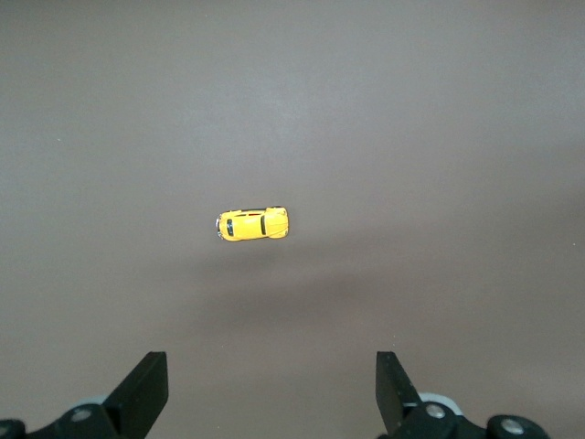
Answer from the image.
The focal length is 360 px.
The left/right gap between the gripper fingers and the yellow beetle car at (244, 224) measures 0.066 meters to the left.
The gripper's remaining advance to be level with the yellow beetle car at (244, 224) is 0.370 meters.
In the gripper frame, the vertical correction needed to align with the yellow beetle car at (244, 224) is 0.028 meters up.
